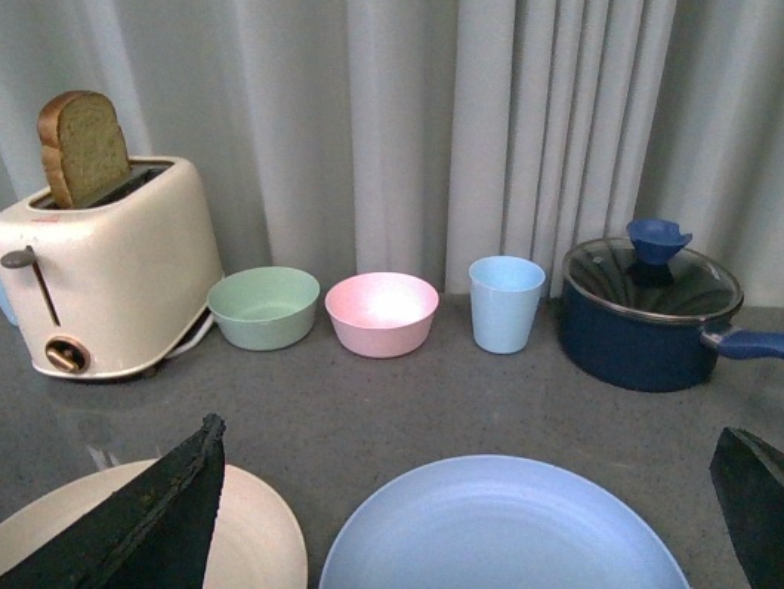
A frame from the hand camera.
- which direction should the gripper slide sideways so it gets farther from the matte light blue round plate seen at x=490, y=557?
- left
- As seen in this image, should the gripper go down or up to get clear of the matte light blue round plate seen at x=490, y=557?
- up
